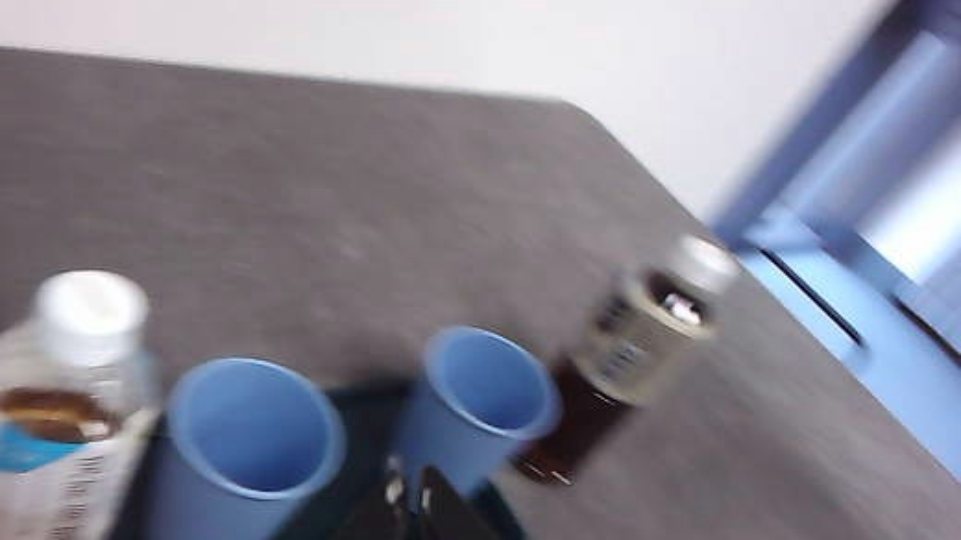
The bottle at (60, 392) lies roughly 20.4 cm from the fingertips.
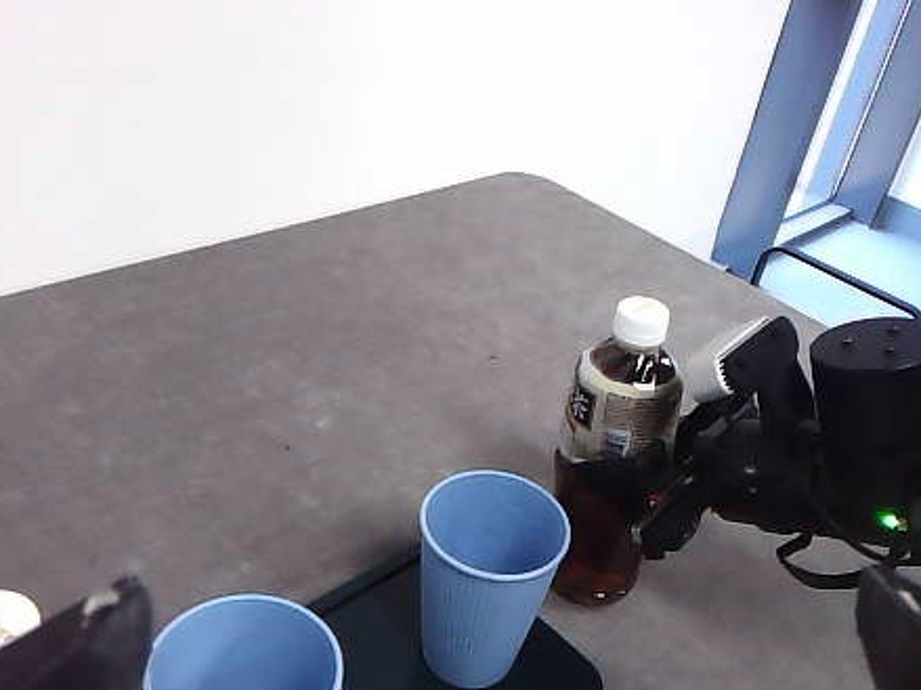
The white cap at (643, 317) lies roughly 43.3 cm from the fingertips.
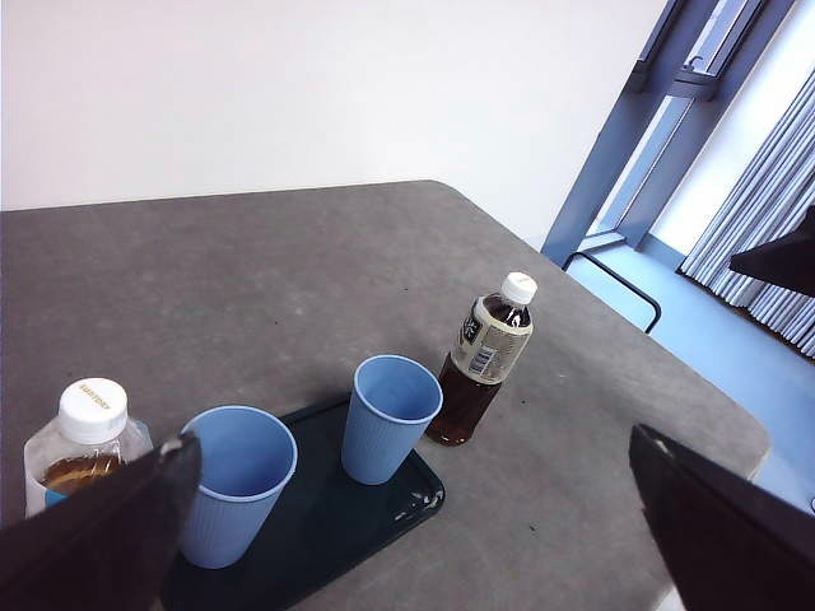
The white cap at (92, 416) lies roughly 23.0 cm from the fingertips.
